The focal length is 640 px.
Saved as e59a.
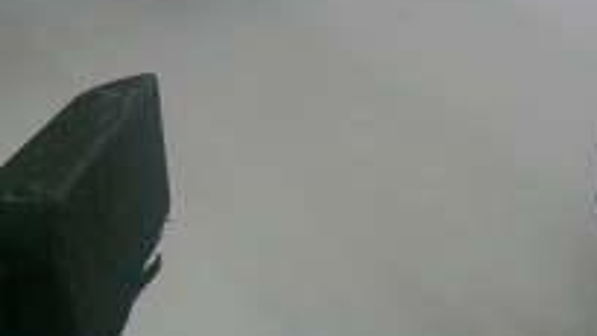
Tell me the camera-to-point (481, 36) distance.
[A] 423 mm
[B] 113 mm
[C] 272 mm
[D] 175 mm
C
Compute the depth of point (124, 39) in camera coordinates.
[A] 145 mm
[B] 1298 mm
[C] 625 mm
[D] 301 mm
D
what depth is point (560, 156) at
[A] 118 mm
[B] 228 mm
B
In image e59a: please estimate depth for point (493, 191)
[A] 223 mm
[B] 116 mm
A
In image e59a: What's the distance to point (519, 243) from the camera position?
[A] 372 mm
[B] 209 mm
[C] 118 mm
B
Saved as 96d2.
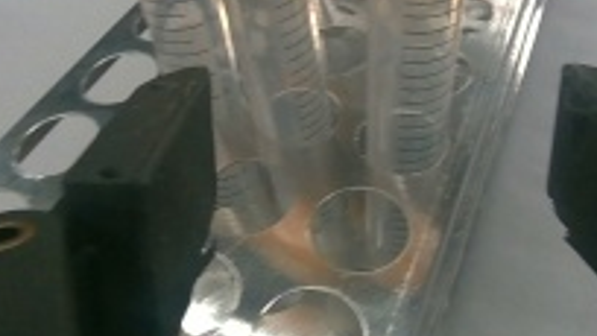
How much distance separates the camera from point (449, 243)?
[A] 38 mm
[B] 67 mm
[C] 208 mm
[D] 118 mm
D
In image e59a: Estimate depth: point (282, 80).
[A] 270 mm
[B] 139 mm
A
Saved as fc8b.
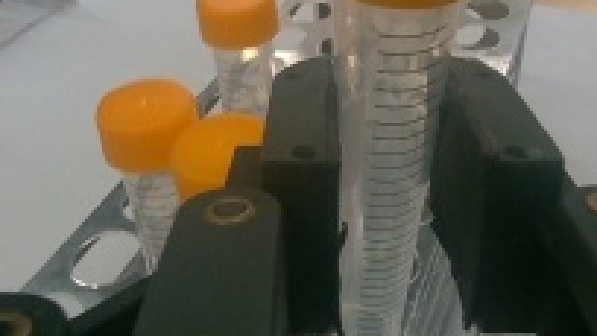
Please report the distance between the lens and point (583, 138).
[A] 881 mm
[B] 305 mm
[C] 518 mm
B
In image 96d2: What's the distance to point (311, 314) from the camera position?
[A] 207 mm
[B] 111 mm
B
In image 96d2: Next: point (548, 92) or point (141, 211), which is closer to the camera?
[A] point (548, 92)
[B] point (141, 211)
B
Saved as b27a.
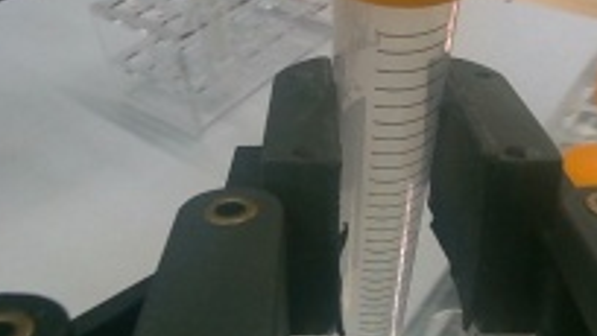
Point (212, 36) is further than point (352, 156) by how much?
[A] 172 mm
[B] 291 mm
B
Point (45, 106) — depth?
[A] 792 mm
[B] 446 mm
B
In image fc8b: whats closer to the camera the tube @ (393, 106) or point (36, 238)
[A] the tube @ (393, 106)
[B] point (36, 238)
A
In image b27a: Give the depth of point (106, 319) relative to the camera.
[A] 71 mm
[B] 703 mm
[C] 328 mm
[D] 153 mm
A
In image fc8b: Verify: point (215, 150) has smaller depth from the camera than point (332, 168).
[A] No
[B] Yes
A
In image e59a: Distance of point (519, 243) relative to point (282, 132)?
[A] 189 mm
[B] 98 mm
B
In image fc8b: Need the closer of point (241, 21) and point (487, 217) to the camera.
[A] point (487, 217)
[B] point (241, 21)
A
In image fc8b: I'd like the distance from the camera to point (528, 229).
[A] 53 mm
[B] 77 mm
B
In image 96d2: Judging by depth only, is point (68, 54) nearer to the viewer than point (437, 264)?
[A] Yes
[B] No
B
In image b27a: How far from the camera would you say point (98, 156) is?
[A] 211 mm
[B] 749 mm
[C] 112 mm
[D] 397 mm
D
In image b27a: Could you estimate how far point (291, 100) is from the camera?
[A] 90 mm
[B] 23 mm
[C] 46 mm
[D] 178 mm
A
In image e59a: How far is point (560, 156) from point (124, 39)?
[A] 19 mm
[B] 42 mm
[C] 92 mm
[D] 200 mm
D
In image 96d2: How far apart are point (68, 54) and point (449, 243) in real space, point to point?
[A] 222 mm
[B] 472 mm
A
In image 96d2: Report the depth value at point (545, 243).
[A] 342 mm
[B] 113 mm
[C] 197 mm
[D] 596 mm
C
